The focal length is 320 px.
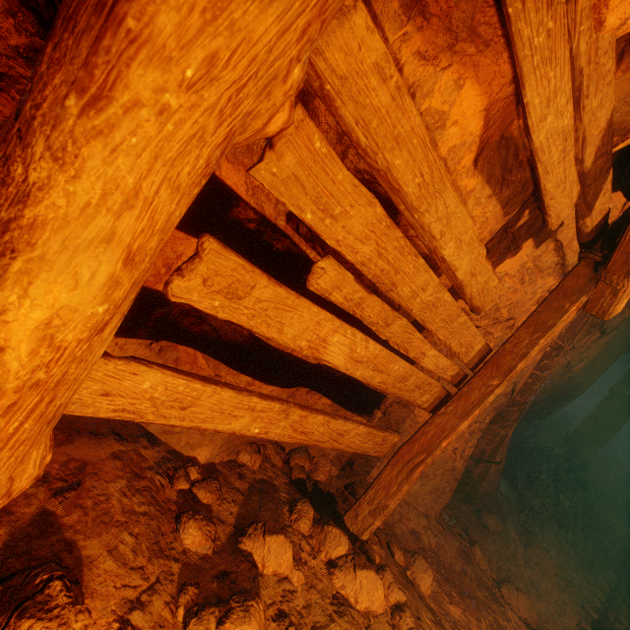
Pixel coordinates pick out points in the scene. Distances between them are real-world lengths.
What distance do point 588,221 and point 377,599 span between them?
2.98 m

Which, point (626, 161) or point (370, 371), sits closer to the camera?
point (370, 371)

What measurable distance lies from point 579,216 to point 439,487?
10.9ft

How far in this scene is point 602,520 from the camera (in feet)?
19.3

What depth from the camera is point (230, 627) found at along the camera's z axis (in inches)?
58.9

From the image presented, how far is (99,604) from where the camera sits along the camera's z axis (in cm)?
133

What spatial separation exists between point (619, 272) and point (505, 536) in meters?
4.43

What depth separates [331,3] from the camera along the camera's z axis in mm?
614

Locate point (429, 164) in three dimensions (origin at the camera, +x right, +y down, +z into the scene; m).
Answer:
(0.47, -0.61, 1.28)

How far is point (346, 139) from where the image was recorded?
1.54 meters

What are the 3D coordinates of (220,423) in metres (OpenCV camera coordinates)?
(-0.44, 0.51, 1.47)

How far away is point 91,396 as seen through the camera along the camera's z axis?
42.7 inches

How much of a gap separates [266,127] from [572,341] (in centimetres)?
500

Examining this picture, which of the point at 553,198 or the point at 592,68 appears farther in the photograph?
the point at 553,198

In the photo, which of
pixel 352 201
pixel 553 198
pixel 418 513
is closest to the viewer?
pixel 352 201

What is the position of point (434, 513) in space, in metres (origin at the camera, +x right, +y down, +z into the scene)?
(1.48, 2.45, 3.89)

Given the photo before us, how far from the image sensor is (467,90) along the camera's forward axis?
143cm

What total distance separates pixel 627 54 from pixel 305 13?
7.35 feet

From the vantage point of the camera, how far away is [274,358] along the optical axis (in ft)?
7.51

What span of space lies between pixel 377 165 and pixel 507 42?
2.79ft

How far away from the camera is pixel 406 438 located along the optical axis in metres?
3.71

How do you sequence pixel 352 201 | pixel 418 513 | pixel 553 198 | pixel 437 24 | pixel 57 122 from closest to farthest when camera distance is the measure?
pixel 57 122, pixel 352 201, pixel 437 24, pixel 553 198, pixel 418 513
